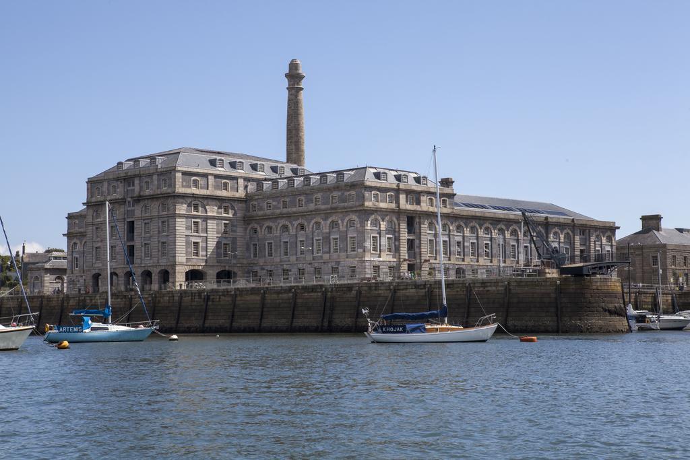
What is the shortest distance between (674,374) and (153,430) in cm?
3183

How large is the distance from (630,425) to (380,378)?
1922 centimetres

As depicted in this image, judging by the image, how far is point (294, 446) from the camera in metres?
39.4

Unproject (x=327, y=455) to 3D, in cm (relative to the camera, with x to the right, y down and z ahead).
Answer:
(-62, 789, 3781)

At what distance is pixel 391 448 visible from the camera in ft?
128

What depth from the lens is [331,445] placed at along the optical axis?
39656mm

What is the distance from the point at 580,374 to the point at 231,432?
25.7m

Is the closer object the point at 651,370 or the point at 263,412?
the point at 263,412

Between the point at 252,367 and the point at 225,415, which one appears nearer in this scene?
the point at 225,415

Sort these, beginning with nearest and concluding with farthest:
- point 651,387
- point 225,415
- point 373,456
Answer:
point 373,456, point 225,415, point 651,387

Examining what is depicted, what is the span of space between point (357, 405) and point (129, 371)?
76.7ft

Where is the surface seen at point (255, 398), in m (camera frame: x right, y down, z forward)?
(-4.35, 8.14, 52.28)

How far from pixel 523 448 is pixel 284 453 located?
8.53 m

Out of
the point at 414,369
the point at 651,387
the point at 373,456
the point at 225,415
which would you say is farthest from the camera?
the point at 414,369

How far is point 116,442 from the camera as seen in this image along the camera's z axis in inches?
1608

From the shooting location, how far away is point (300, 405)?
163ft

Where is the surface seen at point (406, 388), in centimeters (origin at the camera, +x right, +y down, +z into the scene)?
(314, 810, 5509)

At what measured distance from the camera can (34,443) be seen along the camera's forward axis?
40781 mm

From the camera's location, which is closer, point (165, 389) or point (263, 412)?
point (263, 412)

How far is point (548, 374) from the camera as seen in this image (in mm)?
61000

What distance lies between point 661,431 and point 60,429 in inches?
942

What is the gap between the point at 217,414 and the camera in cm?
4697

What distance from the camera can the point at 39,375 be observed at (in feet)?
218
